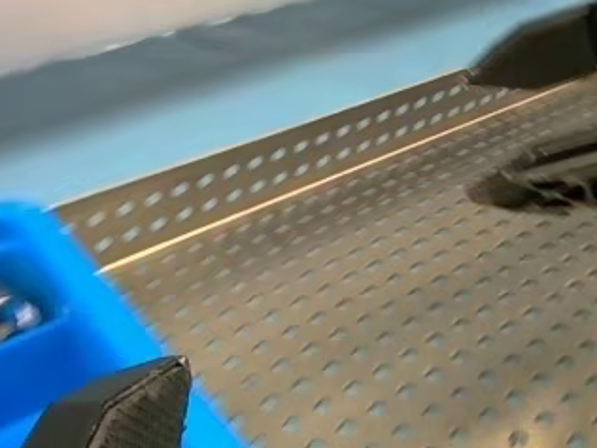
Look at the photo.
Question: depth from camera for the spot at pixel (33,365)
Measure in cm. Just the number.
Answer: 27.1

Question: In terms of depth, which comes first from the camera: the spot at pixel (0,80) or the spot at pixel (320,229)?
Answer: spot at pixel (320,229)

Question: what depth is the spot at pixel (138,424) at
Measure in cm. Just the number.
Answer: 8.7

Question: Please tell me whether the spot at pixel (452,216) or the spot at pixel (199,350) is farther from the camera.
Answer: spot at pixel (452,216)

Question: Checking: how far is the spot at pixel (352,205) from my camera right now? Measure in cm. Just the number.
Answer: 39.1

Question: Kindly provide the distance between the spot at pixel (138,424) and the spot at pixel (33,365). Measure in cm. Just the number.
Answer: 20.1

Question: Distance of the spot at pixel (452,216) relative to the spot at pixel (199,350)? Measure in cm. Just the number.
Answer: 15.1

